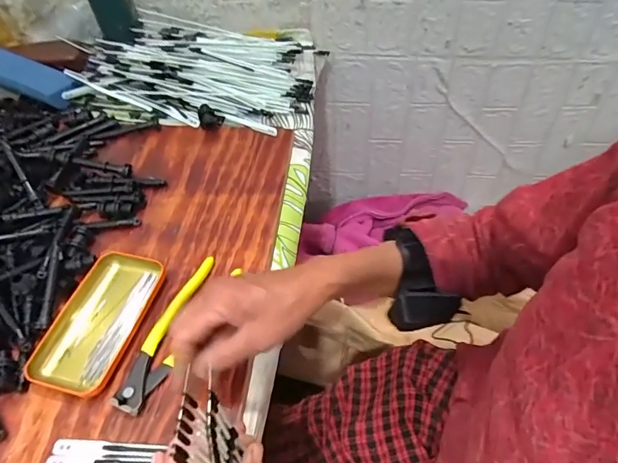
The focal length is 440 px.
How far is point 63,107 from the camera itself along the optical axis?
68.9 centimetres

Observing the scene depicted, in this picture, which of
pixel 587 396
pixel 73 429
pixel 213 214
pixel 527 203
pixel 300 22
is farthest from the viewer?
pixel 300 22

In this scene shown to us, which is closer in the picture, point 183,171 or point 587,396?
point 587,396

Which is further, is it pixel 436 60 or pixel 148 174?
pixel 436 60

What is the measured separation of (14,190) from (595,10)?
3.075ft

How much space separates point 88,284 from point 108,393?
0.122 meters

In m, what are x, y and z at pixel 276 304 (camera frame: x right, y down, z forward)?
(-0.026, 0.059, 0.350)

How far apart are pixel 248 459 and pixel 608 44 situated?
907 mm

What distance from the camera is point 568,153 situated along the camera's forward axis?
3.247 feet

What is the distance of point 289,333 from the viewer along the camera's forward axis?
355 mm

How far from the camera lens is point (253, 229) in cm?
51.6

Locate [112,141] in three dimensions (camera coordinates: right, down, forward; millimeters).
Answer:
(-281, -128, 636)

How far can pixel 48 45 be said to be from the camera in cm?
78.2

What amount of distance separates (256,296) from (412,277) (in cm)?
14.8

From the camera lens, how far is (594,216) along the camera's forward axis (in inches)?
9.28

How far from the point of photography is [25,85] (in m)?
0.678

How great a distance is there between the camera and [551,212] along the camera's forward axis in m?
0.319

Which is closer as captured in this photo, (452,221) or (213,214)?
(452,221)

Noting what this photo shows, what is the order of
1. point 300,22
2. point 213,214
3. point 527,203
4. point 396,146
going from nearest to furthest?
point 527,203 < point 213,214 < point 300,22 < point 396,146

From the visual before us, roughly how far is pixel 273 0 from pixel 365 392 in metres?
0.663

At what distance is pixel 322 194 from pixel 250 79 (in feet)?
1.693

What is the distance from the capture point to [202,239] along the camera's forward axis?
512 millimetres

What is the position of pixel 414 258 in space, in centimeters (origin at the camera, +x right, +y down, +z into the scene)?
(9.8, 2.5, 40.1)
